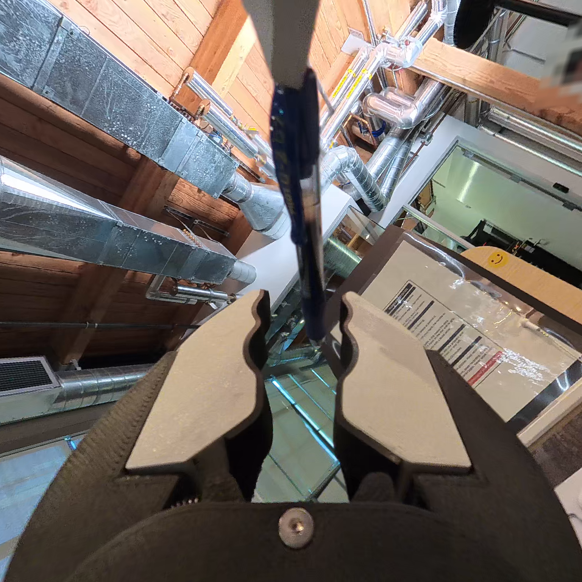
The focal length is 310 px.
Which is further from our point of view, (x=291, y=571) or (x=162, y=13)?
(x=162, y=13)

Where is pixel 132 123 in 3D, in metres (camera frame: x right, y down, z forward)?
(-0.824, -0.860, 1.740)

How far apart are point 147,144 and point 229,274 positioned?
1.339m

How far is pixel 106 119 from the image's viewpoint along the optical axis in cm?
165.4

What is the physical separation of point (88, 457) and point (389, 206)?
172.65 inches

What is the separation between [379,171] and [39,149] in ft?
9.651

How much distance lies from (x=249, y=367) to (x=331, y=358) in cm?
48.2

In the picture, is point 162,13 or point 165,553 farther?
point 162,13

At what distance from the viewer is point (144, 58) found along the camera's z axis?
7.112 ft

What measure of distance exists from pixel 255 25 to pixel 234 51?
104.88 inches

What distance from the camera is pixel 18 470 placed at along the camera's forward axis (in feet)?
7.989

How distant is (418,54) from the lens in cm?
260.6

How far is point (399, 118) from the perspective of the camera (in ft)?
9.971

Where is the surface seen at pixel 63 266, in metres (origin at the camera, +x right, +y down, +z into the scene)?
(-1.815, -0.164, 2.583)

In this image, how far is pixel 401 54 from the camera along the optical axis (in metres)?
2.605

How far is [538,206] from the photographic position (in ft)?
11.759

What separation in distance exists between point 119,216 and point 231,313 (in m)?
2.203

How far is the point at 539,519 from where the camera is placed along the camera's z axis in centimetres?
4.9

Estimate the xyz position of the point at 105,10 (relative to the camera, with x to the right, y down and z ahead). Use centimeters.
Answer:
(-102.5, -155.2, 191.9)

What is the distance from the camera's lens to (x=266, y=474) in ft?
10.913
